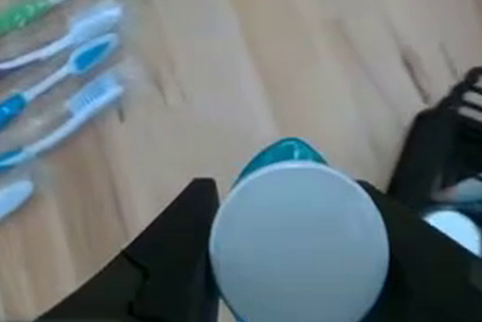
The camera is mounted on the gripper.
Report the depth value at the bottle. Use m. Answer: 0.075
How wide does the bottle measure? Use m. Answer: 0.023
